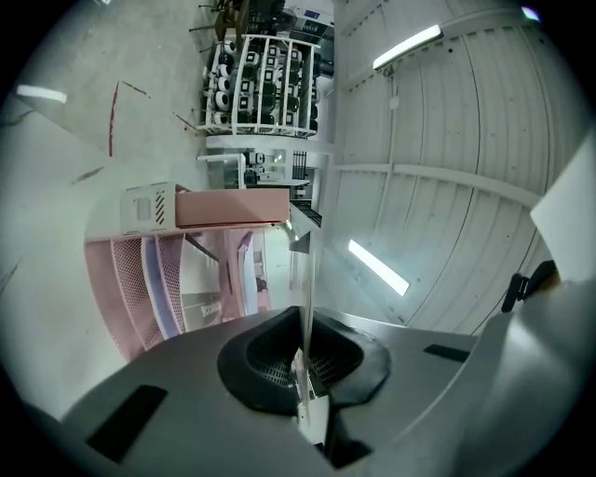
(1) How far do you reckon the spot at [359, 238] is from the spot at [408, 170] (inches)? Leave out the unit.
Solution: 59.6
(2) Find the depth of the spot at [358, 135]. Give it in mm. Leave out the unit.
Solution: 2307
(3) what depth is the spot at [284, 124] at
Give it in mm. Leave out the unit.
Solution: 1982
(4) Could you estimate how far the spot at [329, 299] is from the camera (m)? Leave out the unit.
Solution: 3.599
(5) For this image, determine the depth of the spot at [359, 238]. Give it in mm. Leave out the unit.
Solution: 2604
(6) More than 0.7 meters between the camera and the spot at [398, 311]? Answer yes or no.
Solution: yes
